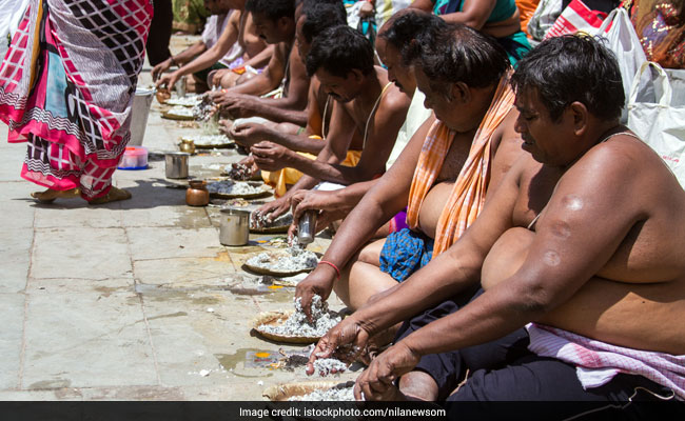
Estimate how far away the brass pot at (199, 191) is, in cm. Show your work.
Opposite edges: (197, 179), (197, 206)
True size ≈ 19.8 cm
Apparent size = 206 − 179 = 27 px
Focal length ≈ 790 px
Distance = focal length × true size ÷ apparent size = 790 × 19.8 ÷ 27 = 579.3 cm
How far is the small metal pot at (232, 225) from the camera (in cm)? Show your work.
Opposite edges: (234, 208), (234, 246)
True size ≈ 23.4 cm
Apparent size = 246 − 208 = 38 px
Distance = focal length × true size ÷ apparent size = 790 × 23.4 ÷ 38 = 486.5 cm
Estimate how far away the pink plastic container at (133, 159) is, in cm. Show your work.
Opposite edges: (118, 166), (148, 166)
True size ≈ 26.4 cm
Apparent size = 148 − 118 = 30 px
Distance = focal length × true size ÷ apparent size = 790 × 26.4 ÷ 30 = 695.2 cm
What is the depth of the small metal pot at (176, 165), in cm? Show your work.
Opposite edges: (176, 151), (176, 179)
True size ≈ 22.7 cm
Apparent size = 179 − 151 = 28 px
Distance = focal length × true size ÷ apparent size = 790 × 22.7 ÷ 28 = 640.5 cm
